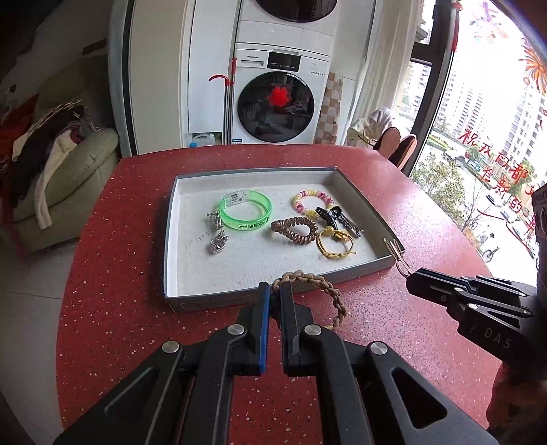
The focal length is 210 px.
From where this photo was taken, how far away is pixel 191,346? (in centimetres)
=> 7.3 centimetres
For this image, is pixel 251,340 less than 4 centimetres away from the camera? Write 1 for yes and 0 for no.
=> 0
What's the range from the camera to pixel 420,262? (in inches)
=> 11.3 inches
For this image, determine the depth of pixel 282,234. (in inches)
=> 11.1 inches
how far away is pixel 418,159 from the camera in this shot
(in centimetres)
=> 108.4 centimetres
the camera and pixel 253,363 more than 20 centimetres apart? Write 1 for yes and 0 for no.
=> 0
